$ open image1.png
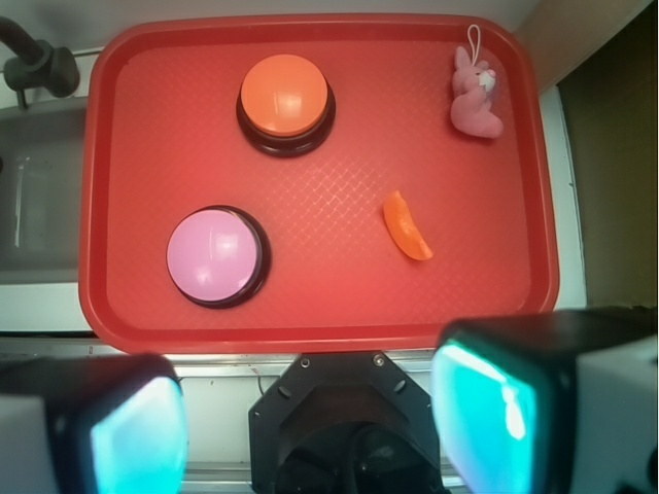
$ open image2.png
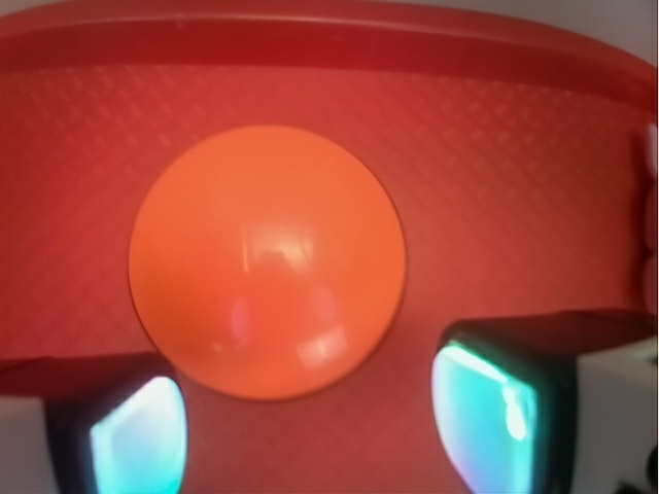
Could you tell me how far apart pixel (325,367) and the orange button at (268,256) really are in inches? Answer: 1.2 inches
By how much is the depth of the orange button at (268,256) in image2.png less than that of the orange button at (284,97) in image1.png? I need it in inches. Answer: 7.4 inches
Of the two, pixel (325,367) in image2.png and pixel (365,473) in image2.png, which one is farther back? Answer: pixel (365,473) in image2.png
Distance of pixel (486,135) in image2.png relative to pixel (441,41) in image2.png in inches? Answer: 1.5 inches
